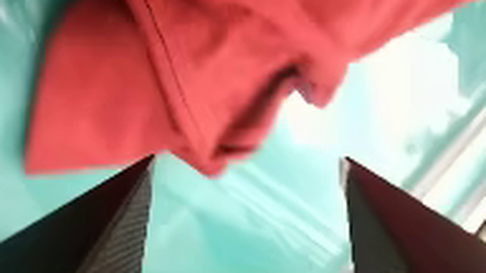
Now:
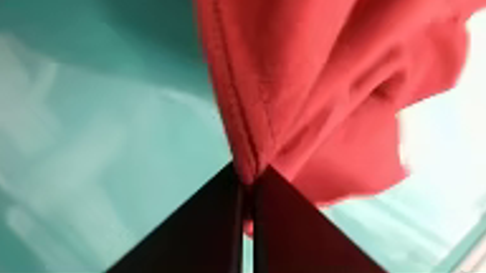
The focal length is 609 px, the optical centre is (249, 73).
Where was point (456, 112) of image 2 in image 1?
[352, 109]
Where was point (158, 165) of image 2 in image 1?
[1, 181]
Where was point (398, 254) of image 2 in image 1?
[285, 251]
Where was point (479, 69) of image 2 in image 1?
[378, 65]
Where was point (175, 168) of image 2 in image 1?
[25, 182]
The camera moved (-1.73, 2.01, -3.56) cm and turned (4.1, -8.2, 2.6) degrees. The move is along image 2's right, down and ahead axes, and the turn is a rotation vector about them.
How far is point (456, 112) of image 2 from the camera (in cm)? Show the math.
Match in image 1: (352, 109)
Lens distortion: small
Corrected for the turn = (352, 109) rotated by (-4.1, 8.2, -2.6) degrees = (448, 148)
Disparity in y = 148 − 112 = 36 px
Pixels from centre = 148 − 73 = 75 px
Depth = (focal length × move down − pixels from centre × move ahead) / disparity = (609 × 2.01 − 75 × (-3.56)) / 36 = (1224.09 − (-267)) / 36 = 1491.09 / 36 = 41.4 cm
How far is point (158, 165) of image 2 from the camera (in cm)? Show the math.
Match in image 1: (1, 181)
Lens distortion: small
Corrected for the turn = (1, 181) rotated by (-4.1, 8.2, -2.6) degrees = (101, 230)
Disparity in y = 230 − 165 = 65 px
Pixels from centre = 230 − 73 = 157 px
Depth = (focal length × move down − pixels from centre × move ahead) / disparity = (609 × 2.01 − 157 × (-3.56)) / 65 = (1224.09 − (-558.92)) / 65 = 1783.01 / 65 = 27.4 cm
